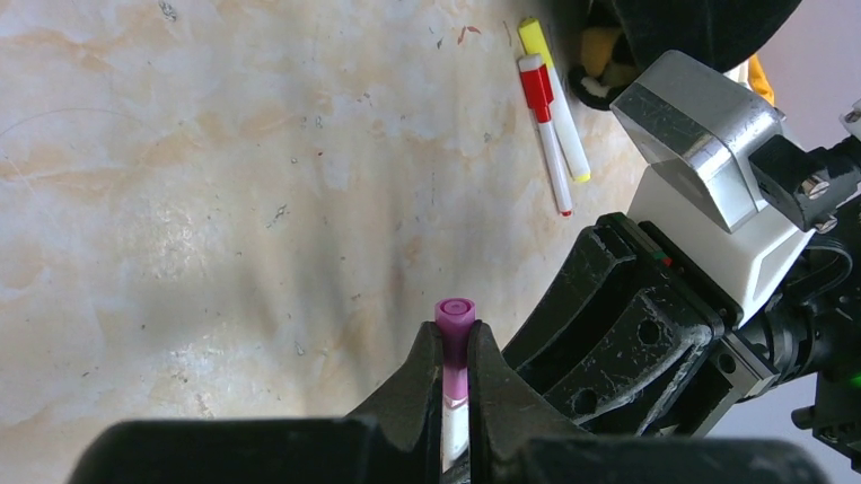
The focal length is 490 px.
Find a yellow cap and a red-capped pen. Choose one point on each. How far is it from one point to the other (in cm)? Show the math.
Yellow cap: at (530, 28), depth ≈ 28.6 cm
Red-capped pen: at (534, 73), depth ≈ 28.9 cm
Difference across the image ≈ 2.6 cm
Depth difference = 28.9 - 28.6 = 0.3 cm
Straight-line distance = sqrt(difference across the image^2 + depth difference^2) = sqrt(2.6^2 + 0.3^2) = 2.6 cm
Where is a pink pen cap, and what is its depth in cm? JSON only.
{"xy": [454, 309], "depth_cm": 13.9}
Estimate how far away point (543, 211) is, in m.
0.330
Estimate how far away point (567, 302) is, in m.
0.175
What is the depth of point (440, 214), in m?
0.247
